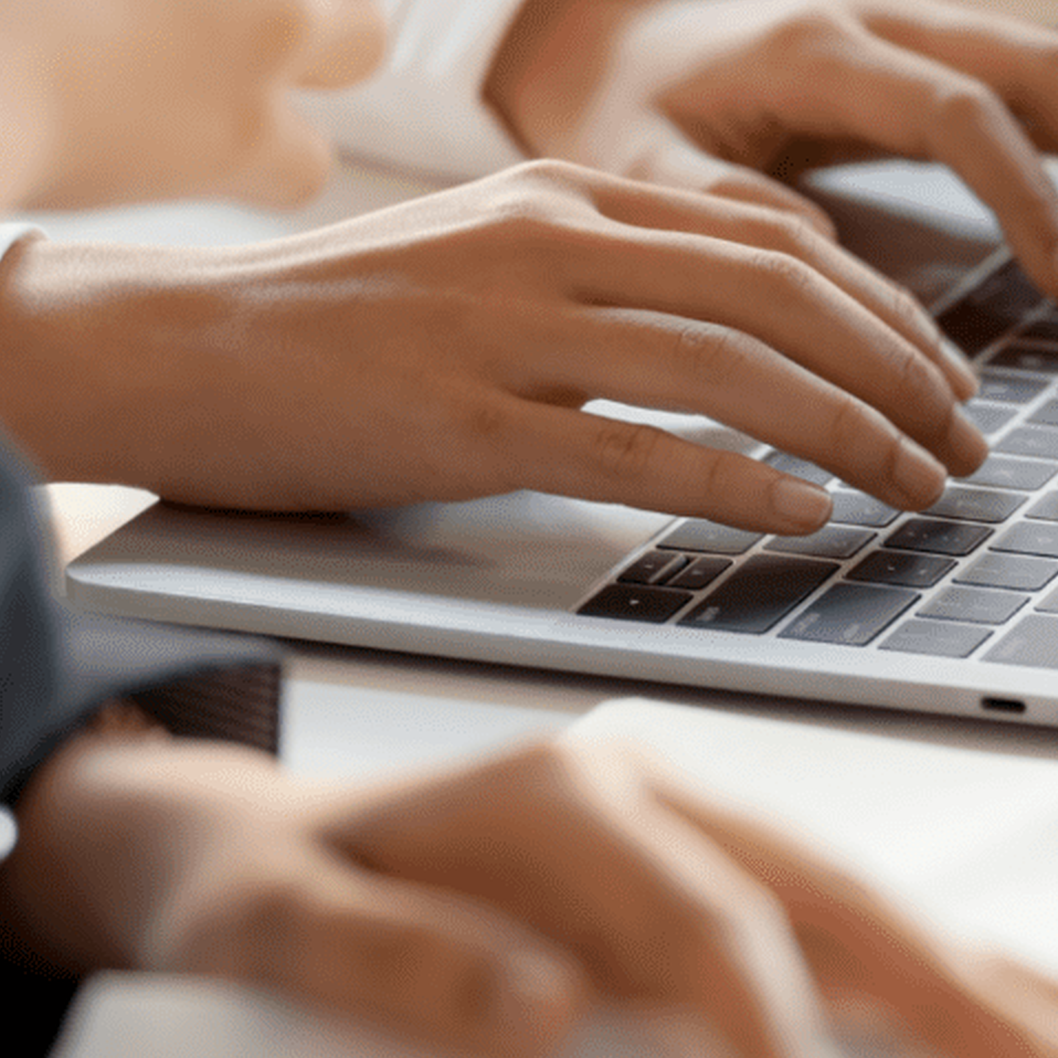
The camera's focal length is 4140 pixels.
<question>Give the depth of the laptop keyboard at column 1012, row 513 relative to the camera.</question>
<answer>30.8in.</answer>
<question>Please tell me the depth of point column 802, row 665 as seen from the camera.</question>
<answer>28.2in.</answer>
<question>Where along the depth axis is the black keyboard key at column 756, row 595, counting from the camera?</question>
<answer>29.4in.</answer>
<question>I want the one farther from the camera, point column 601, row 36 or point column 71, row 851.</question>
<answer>Point column 601, row 36.</answer>
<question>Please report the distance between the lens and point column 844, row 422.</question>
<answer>30.0in.</answer>
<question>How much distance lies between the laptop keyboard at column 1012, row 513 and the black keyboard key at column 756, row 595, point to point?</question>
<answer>2.4in.</answer>
